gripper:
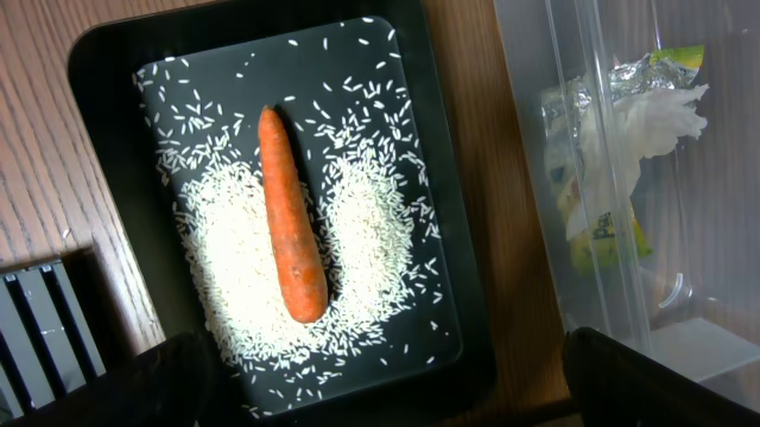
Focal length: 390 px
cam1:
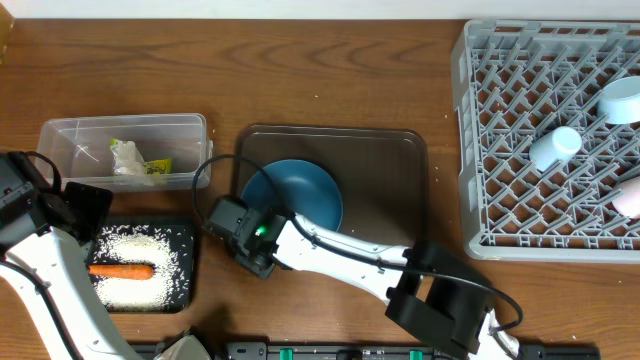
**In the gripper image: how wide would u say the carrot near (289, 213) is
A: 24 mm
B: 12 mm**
A

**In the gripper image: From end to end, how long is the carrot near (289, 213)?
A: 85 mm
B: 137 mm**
B

